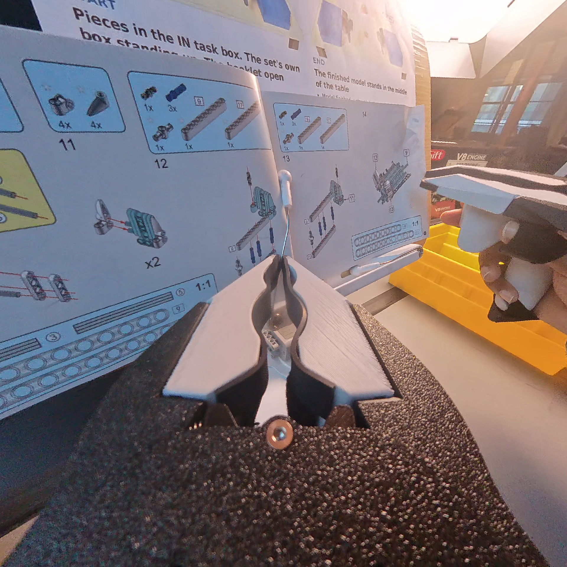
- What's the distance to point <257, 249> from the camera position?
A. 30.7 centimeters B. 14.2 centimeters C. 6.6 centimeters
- B
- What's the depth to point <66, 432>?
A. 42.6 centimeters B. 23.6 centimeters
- B
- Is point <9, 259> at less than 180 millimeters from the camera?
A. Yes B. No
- A
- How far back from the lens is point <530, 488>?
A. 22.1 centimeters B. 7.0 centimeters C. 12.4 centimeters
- A
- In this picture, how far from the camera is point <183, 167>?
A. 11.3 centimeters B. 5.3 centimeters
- A
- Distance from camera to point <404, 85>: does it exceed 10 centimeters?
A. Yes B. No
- A
